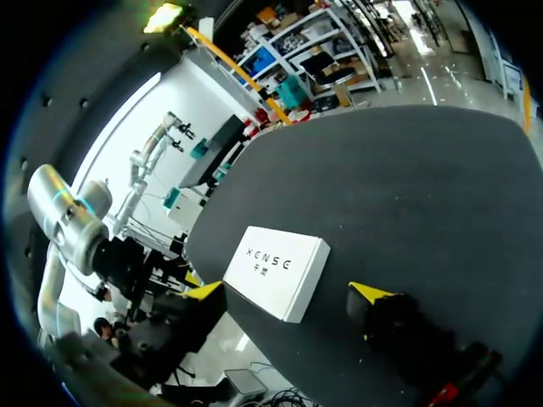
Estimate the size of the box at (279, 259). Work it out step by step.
Real size: about 14.7 cm
Opposite edges: (258, 307), (292, 232)
Size in pixels = sqrt((292 - 258)^2 + (307 - 232)^2) = 82 px
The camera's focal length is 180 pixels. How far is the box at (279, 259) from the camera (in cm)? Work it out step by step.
Distance = focal length * real size / size in pixels = 180 * 14.7 / 82 = 32.3 cm
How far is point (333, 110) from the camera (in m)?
2.13
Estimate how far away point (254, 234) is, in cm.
38.9
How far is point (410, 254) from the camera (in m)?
0.21
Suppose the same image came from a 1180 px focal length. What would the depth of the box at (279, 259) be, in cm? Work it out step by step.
Distance = focal length * real size / size in pixels = 1180 * 14.7 / 82 = 211.5 cm
